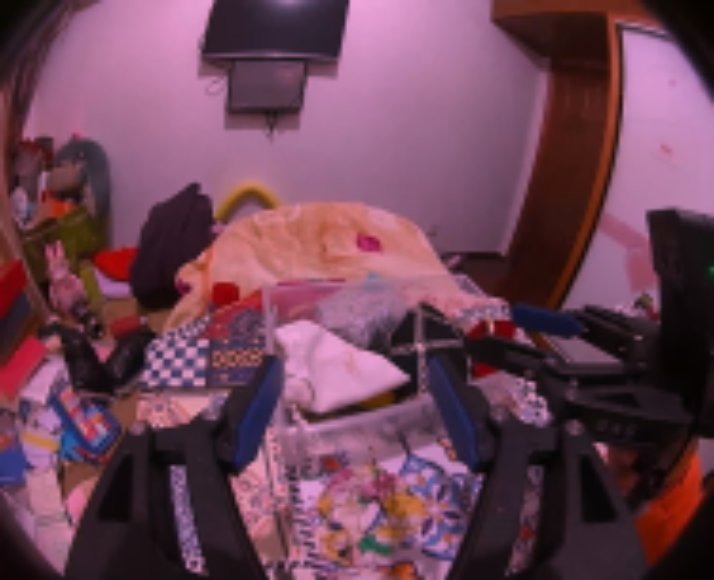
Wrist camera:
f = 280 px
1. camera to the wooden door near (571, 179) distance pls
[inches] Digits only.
58.0
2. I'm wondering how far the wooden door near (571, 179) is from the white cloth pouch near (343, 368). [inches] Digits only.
87.6
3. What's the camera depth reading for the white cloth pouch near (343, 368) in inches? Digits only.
8.9
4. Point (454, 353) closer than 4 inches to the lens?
Nope.
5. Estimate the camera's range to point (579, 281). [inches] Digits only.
43.2
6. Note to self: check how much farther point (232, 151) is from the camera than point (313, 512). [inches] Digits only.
42.7
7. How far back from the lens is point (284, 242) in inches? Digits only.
30.1
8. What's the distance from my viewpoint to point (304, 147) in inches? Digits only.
53.9
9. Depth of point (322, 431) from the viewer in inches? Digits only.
6.4
